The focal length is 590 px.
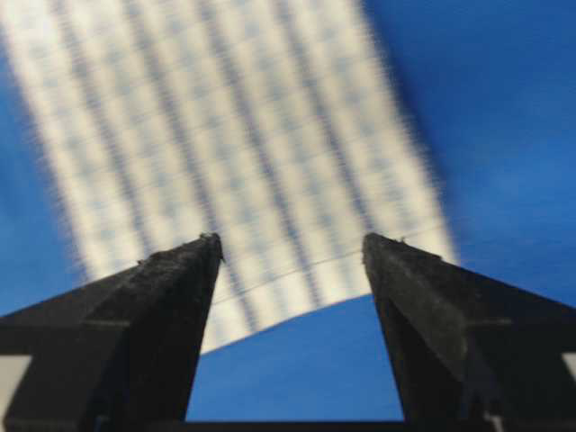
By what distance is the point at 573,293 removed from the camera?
23.2cm

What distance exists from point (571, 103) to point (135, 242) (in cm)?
18.2

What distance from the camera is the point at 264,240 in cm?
23.9

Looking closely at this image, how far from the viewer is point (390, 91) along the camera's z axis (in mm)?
232

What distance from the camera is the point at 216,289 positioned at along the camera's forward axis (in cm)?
24.2

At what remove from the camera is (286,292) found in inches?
9.45

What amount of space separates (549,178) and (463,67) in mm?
55

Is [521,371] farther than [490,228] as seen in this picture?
No

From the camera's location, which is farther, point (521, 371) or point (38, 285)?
point (38, 285)

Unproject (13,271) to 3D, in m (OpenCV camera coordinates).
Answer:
(-0.115, 0.020, 0.248)

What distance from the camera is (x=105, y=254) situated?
0.24m

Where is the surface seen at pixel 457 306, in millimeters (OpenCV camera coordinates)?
(26, 12, 89)

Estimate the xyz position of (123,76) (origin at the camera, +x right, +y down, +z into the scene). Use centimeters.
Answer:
(-6.6, -6.1, 23.9)

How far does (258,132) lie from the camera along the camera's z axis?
237 millimetres

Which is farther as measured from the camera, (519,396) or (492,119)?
(492,119)

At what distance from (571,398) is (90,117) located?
0.22 m

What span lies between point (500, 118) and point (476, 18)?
0.04m

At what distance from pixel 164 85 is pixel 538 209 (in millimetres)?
158

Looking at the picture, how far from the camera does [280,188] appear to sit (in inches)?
9.37

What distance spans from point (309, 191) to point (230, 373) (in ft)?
0.27

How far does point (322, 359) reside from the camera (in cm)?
24.2
